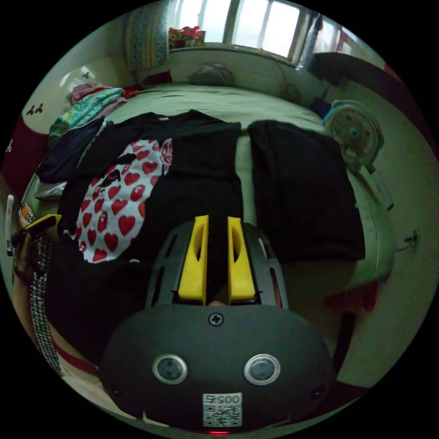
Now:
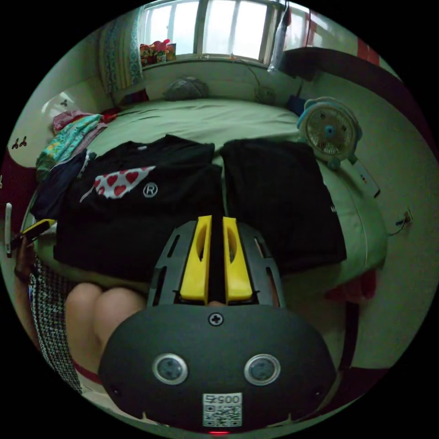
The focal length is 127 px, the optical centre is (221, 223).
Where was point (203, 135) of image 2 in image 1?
[228, 115]
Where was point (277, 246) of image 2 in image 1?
[309, 225]
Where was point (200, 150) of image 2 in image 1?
[225, 127]
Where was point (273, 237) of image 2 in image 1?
[306, 214]
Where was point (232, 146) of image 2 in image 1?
[262, 124]
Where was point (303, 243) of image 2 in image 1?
[332, 229]
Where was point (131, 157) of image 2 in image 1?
[151, 126]
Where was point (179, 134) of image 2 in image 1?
[204, 111]
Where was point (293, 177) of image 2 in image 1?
[322, 164]
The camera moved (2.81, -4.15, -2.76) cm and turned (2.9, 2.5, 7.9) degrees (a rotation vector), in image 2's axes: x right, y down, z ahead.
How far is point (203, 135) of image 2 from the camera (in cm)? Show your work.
Same point in image 1: (228, 115)
Lens distortion: too large to triangulate
Depth by eye ≈ 44.0 cm
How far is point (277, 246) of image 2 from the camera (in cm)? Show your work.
Same point in image 1: (309, 225)
Lens distortion: too large to triangulate
Depth by eye ≈ 18.5 cm
